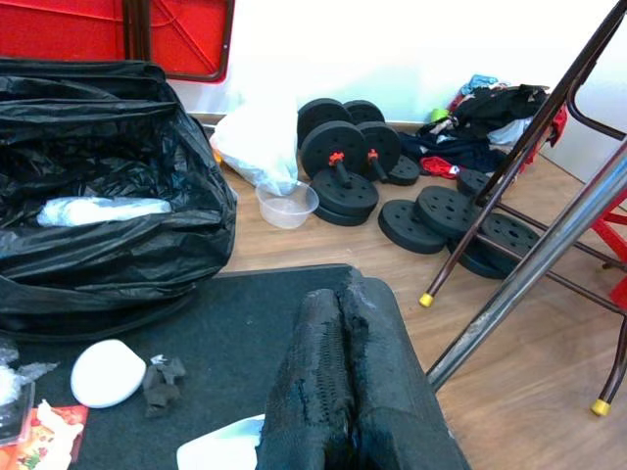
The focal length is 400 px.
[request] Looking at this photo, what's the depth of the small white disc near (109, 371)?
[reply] 22.6 inches
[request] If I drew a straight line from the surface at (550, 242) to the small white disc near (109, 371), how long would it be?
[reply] 23.3 inches
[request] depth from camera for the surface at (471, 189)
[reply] 54.7 inches
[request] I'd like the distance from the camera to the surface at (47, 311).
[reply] 21.5 inches
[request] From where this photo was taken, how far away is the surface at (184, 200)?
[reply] 28.6 inches
